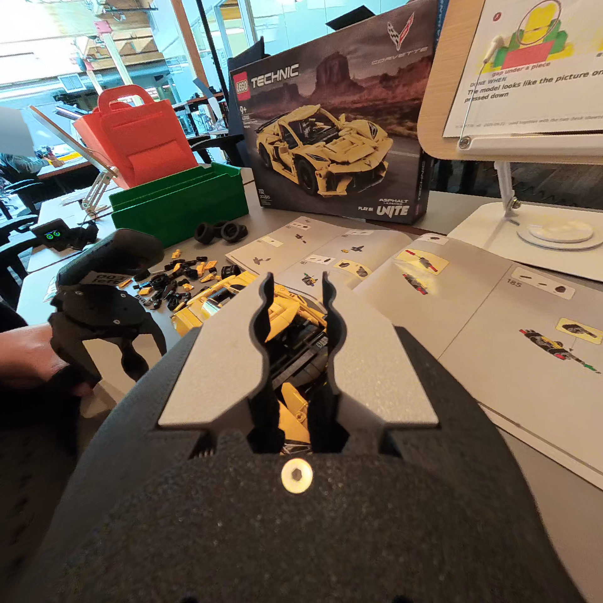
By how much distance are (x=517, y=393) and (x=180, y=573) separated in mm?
250

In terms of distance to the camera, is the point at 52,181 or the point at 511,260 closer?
the point at 511,260

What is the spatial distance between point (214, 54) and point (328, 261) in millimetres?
3064

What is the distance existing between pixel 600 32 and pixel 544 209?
0.230 meters

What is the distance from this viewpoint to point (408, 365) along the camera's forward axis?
0.257ft

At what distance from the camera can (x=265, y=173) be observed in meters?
0.575

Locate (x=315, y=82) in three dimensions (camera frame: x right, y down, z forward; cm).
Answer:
(2.2, -34.8, 40.2)

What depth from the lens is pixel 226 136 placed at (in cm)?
105.1

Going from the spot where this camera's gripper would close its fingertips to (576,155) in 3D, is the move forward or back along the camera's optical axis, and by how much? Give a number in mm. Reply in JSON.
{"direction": "forward", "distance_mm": 70}

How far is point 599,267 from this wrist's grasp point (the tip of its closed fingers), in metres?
0.353

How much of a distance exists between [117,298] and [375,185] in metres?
0.409

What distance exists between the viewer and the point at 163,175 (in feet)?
3.170

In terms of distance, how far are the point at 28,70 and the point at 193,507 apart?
277.02 inches

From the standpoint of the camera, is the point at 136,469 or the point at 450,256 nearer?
the point at 136,469

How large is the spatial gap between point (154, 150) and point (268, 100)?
0.676m

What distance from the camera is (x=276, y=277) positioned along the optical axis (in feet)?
1.263

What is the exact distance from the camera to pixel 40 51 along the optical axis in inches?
161.57

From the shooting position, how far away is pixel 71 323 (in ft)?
0.730

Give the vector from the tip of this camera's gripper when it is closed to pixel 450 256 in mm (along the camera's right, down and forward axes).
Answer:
(184, -40, 158)

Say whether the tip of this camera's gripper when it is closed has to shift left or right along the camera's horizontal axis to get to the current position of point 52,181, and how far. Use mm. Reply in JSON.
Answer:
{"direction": "left", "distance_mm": 2449}

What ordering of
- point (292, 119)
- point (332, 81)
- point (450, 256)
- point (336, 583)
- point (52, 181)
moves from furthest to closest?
point (52, 181), point (292, 119), point (332, 81), point (450, 256), point (336, 583)

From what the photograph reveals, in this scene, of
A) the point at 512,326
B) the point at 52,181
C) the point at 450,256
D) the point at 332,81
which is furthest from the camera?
the point at 52,181

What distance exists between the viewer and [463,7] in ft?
0.882

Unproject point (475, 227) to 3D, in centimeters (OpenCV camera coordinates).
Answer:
(26.6, -11.3, 38.6)

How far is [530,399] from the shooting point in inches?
7.67

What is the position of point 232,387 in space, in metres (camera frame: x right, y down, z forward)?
(-0.019, 0.024, 0.072)

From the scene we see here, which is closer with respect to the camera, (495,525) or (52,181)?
(495,525)
